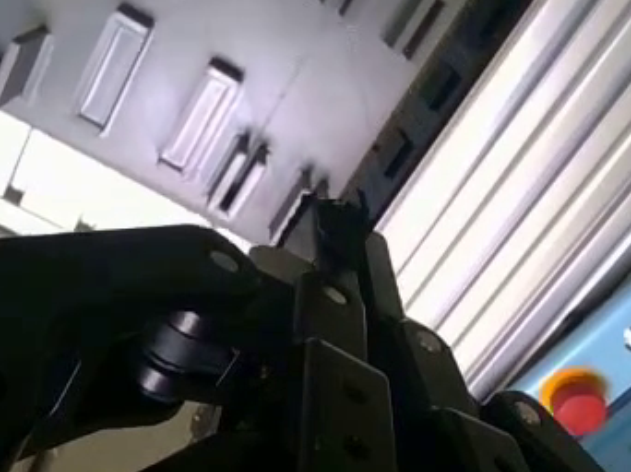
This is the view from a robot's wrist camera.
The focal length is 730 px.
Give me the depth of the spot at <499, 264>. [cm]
Looks like 41 cm.
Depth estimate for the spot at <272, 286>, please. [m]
The camera is 0.12 m from the spot at <272, 286>.
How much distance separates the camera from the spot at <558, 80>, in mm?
Looks like 365 mm.
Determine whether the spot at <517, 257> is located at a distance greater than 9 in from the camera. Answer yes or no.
Yes.
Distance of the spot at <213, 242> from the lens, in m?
Its depth is about 0.11 m.
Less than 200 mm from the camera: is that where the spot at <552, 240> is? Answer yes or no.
No.
